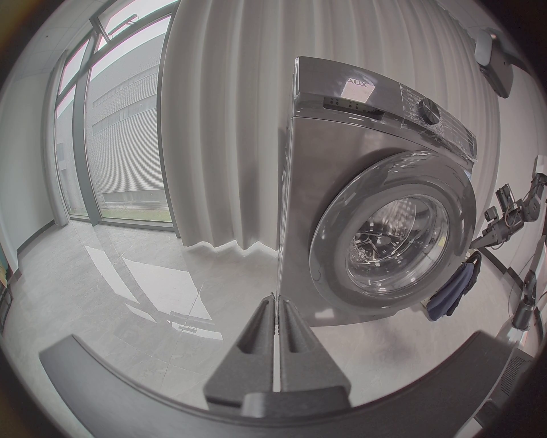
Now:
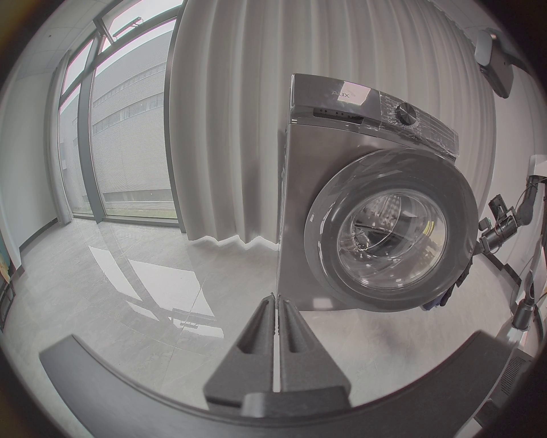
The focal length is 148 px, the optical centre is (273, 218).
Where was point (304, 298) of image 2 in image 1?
[307, 313]
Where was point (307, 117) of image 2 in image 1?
[315, 109]
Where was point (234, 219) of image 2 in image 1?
[232, 224]
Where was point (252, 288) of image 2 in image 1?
[250, 301]
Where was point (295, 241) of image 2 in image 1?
[298, 258]
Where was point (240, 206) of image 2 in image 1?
[238, 210]
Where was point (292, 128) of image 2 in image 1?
[296, 122]
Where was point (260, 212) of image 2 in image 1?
[259, 217]
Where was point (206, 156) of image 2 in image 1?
[200, 157]
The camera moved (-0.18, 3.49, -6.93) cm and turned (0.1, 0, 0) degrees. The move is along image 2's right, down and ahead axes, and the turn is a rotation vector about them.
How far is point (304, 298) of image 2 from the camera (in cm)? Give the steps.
In image 1: (307, 313)
Lens distortion: too large to triangulate
Depth by eye: about 55.8 cm
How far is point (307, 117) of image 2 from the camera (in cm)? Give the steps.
In image 1: (315, 109)
Lens distortion: too large to triangulate
Depth by eye: about 28.7 cm
